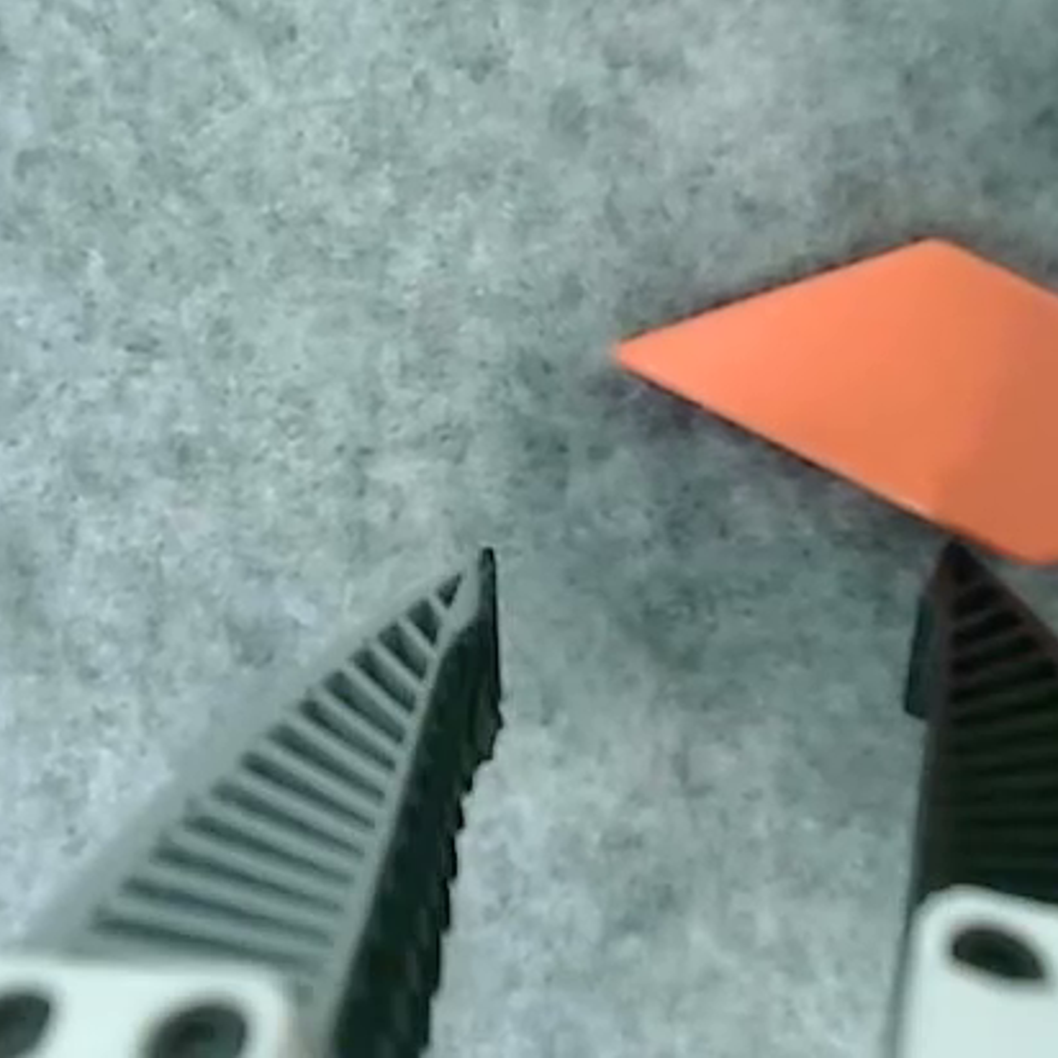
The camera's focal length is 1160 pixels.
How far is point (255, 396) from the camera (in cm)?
13.3
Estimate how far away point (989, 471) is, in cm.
11.7
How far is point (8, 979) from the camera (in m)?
0.072
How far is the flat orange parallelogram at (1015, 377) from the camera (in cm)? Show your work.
Physical size ≈ 2.6 cm
Opposite edges: (944, 528), (1055, 294)
Size in the image = √((1055 − 944)² + (528 − 294)²) = 259 px
Depth = focal length × physical size ÷ size in the image = 1160 × 2.6 ÷ 259 = 11.6 cm
